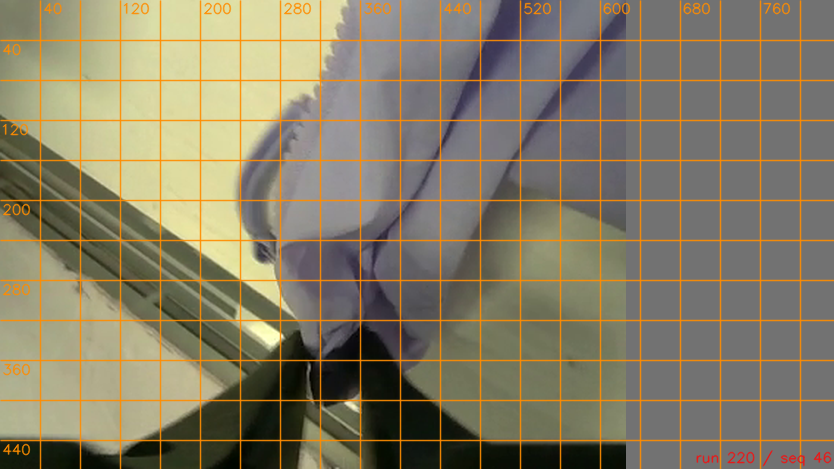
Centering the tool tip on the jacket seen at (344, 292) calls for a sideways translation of 0.4 cm right.
